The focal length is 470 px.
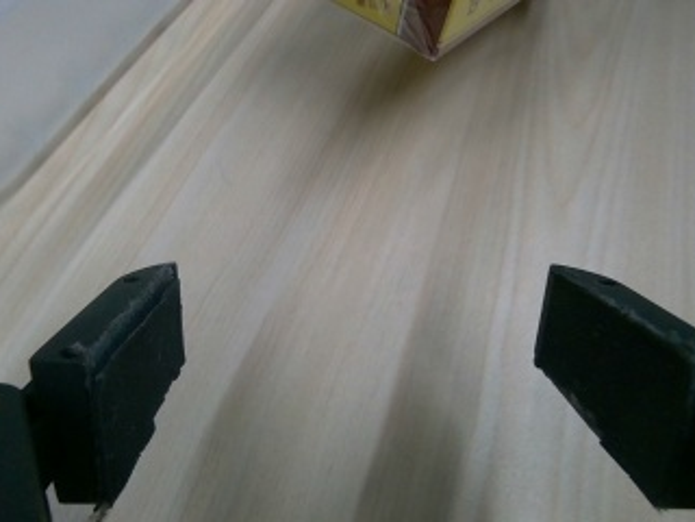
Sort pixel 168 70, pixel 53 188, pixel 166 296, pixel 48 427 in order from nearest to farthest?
pixel 48 427 < pixel 166 296 < pixel 53 188 < pixel 168 70

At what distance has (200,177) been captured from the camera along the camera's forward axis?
0.502 ft

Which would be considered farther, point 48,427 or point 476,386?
point 476,386

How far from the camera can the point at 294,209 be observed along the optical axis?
15.1 centimetres

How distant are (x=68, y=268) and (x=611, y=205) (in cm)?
17.6

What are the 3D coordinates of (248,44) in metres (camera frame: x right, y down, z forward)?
(-0.039, -0.086, 0.185)

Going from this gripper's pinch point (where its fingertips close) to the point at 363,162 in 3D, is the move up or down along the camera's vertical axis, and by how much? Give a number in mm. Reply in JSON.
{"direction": "up", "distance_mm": 42}

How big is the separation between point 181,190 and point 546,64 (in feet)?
0.51

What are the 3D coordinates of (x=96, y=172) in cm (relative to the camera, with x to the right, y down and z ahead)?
(-8.2, -2.9, 14.9)

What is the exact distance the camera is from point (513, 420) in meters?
0.13

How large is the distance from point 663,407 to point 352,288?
3.35 inches

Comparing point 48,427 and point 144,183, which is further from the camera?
point 144,183

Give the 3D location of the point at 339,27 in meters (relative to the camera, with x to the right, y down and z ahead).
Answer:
(-0.003, -0.097, 0.195)

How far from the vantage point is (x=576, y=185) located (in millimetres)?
167

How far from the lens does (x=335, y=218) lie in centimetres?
15.1

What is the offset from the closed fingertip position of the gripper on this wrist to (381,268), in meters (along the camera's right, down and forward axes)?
(0.007, -0.005, 0.031)

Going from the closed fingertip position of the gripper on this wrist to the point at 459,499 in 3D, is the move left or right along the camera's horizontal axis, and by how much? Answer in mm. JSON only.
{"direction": "right", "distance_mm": 25}

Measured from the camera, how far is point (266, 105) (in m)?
0.17

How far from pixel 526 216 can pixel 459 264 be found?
0.03 m

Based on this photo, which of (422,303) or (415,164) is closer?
(422,303)

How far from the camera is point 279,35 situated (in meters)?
0.19

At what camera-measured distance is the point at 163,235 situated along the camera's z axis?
0.465 ft

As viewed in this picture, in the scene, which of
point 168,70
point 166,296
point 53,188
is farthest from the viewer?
point 168,70

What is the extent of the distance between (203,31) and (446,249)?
0.427ft

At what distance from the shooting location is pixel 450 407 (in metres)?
0.13

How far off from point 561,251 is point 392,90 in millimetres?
84

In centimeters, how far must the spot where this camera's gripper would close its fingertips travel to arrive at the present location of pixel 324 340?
2.6
